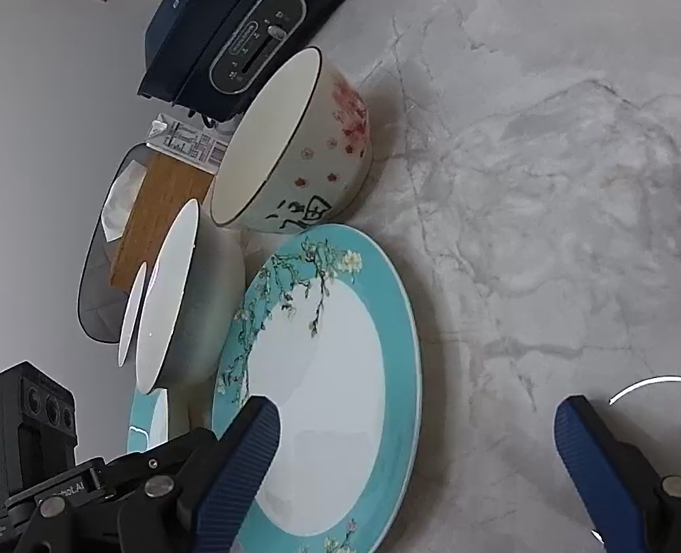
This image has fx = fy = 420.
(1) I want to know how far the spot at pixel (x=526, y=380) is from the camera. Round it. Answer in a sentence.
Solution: Seen from the camera, the spot at pixel (x=526, y=380) lies at a depth of 12cm.
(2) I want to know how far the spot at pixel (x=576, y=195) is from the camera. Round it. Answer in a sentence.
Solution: Seen from the camera, the spot at pixel (x=576, y=195) lies at a depth of 12cm.
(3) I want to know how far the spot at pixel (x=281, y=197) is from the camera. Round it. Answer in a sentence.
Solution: Seen from the camera, the spot at pixel (x=281, y=197) lies at a depth of 20cm.
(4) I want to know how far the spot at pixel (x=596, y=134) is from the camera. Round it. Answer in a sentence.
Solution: Seen from the camera, the spot at pixel (x=596, y=134) lies at a depth of 12cm.
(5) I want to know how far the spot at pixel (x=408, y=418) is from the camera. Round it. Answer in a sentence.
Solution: Seen from the camera, the spot at pixel (x=408, y=418) lies at a depth of 14cm.
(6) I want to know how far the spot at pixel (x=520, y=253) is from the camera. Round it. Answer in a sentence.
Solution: Seen from the camera, the spot at pixel (x=520, y=253) lies at a depth of 14cm.
